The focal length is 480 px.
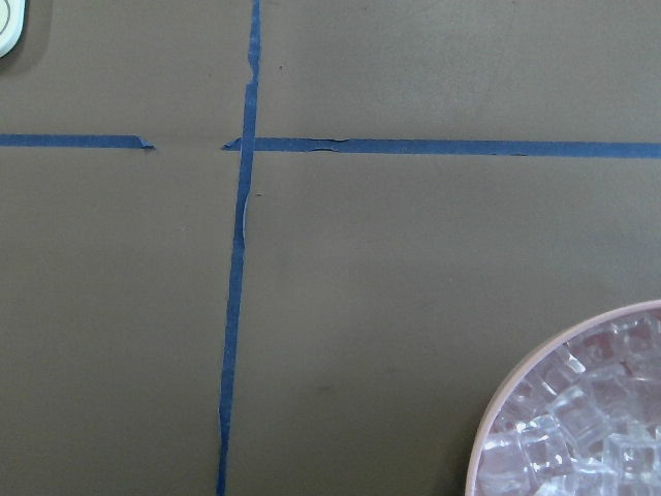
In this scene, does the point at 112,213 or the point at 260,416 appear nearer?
the point at 260,416

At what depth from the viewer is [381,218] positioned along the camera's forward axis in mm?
336

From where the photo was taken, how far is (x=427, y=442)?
1.049 ft

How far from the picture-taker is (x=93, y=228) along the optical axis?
36.7 cm

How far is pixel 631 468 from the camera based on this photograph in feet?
0.801

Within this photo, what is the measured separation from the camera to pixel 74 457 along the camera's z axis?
356 mm

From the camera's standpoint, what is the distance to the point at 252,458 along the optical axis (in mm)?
336

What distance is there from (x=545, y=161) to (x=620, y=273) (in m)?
0.087

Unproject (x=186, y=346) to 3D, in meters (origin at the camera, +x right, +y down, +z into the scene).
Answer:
(-0.106, 0.073, 0.350)

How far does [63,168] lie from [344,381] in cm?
27.2

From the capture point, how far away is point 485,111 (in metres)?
0.330

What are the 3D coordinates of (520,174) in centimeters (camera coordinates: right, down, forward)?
(12.7, -4.9, 32.4)

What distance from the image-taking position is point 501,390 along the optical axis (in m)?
0.224

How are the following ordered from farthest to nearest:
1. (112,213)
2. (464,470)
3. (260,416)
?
(112,213) > (260,416) > (464,470)

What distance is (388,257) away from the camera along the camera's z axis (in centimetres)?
33.3

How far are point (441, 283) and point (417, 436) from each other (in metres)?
0.104

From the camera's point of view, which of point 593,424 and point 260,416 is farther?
point 260,416

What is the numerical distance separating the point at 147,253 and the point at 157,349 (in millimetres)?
72

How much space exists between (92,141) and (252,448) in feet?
0.863

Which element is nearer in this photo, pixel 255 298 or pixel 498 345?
pixel 498 345

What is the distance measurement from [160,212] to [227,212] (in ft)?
0.173

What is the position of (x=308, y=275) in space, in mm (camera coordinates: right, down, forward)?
(-17, 21, 340)

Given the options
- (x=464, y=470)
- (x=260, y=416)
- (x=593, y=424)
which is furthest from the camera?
(x=260, y=416)
